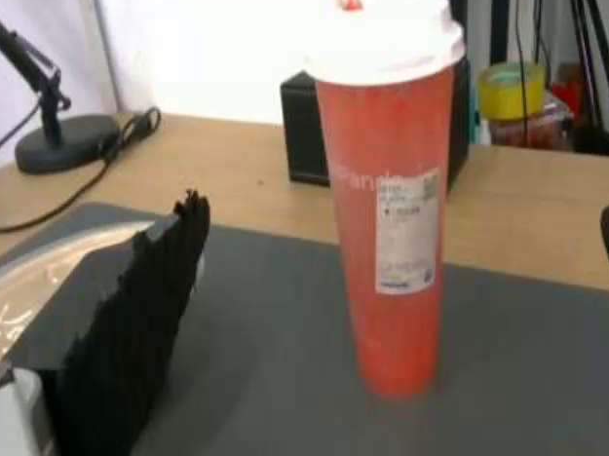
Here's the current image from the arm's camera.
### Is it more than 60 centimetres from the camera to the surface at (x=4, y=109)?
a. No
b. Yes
b

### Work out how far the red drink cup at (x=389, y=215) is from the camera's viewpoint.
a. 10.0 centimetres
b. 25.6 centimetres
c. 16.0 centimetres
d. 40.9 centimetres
b

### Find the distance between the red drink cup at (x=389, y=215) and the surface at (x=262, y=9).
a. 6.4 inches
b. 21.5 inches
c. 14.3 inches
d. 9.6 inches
b

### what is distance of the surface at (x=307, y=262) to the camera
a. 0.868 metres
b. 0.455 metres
b

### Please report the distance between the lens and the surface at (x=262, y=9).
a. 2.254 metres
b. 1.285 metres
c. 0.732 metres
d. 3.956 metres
c

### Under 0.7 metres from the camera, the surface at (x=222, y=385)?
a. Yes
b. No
a

